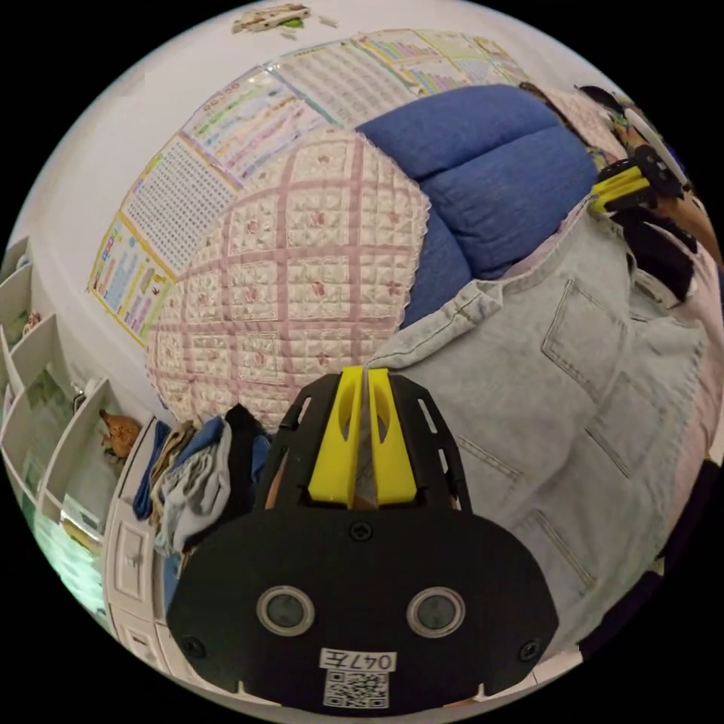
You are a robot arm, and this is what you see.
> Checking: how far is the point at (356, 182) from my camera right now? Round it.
19 inches
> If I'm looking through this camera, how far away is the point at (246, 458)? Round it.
21 inches
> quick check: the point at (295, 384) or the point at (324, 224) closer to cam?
The point at (324, 224)
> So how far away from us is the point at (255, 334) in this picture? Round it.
24 inches
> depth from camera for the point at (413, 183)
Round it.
20 inches
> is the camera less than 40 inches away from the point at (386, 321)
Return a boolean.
True
